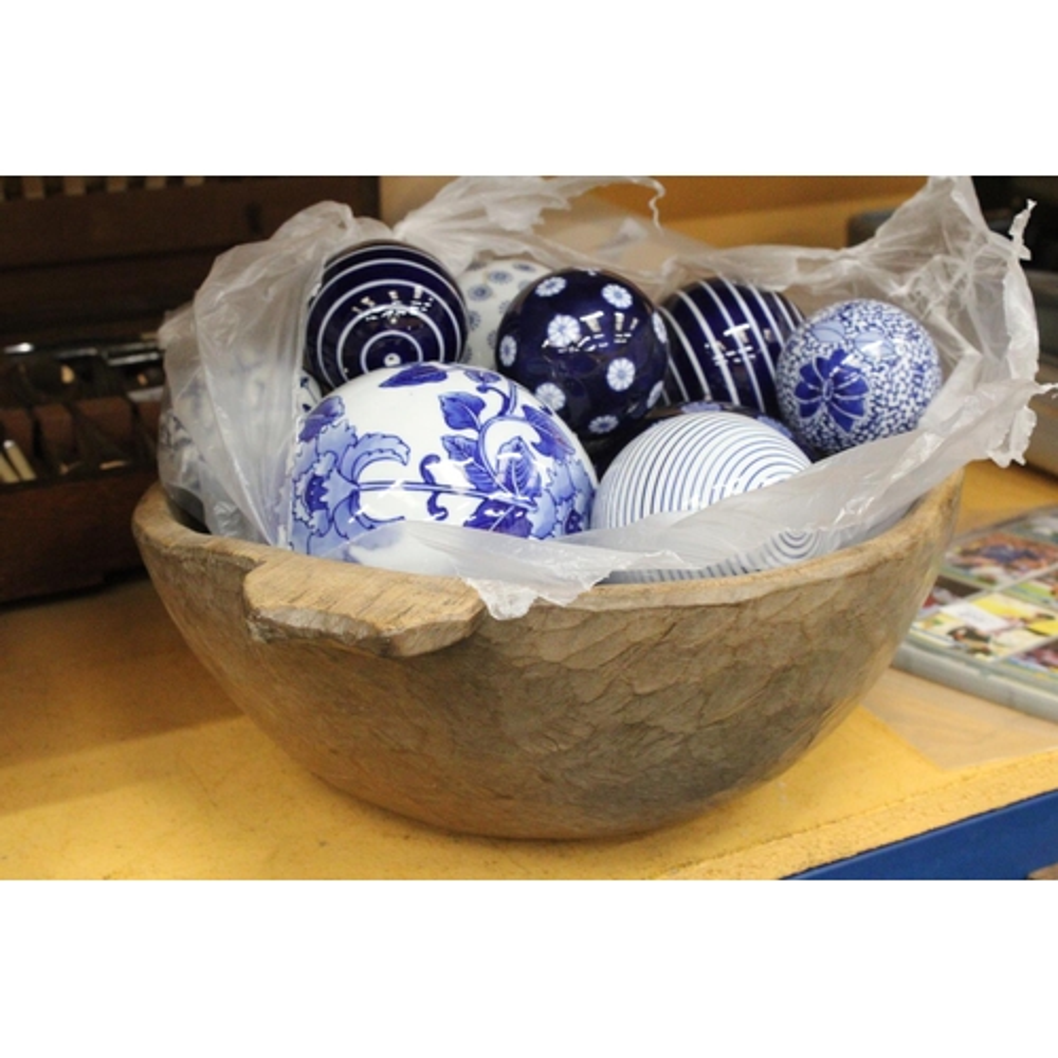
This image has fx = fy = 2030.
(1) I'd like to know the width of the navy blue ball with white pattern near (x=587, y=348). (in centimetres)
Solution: approximately 9.0 centimetres
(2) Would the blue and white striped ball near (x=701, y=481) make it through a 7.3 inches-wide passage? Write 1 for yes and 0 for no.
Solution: 1
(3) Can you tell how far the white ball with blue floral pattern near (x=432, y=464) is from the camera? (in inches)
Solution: approximately 36.9 inches
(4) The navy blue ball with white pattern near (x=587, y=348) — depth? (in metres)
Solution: approximately 1.032 metres
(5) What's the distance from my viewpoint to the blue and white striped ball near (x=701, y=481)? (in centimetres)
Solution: approximately 97.0 centimetres
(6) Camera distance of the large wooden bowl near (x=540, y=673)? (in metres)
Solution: approximately 0.880 metres
